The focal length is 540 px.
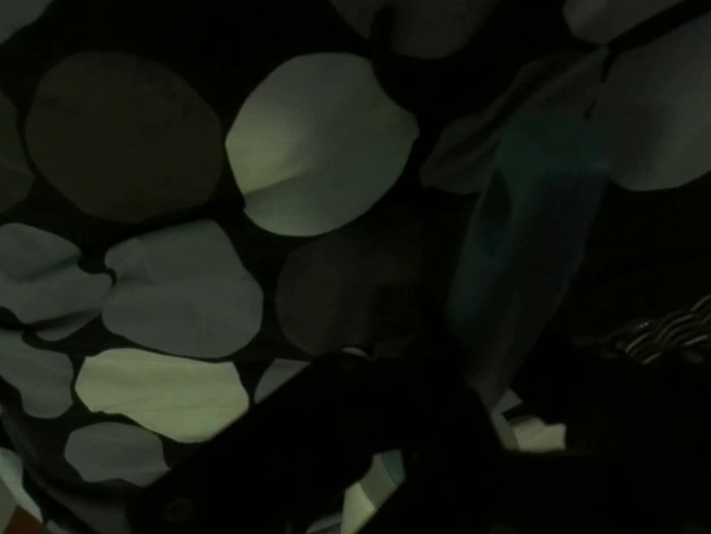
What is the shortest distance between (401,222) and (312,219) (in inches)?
1.60

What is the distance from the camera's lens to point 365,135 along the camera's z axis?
23.2cm

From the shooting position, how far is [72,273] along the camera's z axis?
0.885ft

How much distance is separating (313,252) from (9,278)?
6.06 inches

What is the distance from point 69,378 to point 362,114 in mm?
227

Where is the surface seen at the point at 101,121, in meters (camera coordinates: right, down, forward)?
(-0.106, -0.061, 0.229)

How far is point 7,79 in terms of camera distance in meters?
0.220

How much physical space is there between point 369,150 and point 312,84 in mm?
36

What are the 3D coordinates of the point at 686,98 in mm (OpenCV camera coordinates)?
(133, -68, 217)

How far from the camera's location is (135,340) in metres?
0.290

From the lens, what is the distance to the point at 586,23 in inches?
8.06

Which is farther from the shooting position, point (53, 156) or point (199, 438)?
point (199, 438)

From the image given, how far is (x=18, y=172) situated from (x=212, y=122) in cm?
9.3

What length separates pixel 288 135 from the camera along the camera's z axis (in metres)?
0.232

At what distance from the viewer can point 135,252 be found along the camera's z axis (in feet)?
0.843

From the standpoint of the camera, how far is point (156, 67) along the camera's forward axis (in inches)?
8.54

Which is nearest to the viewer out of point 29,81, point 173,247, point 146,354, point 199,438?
point 29,81

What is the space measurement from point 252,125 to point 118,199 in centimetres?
7.3

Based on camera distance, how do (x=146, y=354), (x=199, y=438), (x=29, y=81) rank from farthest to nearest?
(x=199, y=438)
(x=146, y=354)
(x=29, y=81)

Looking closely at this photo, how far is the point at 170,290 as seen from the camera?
0.878ft

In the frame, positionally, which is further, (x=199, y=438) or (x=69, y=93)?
(x=199, y=438)

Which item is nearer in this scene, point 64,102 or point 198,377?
point 64,102

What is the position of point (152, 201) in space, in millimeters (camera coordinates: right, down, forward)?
(-92, -30, 248)
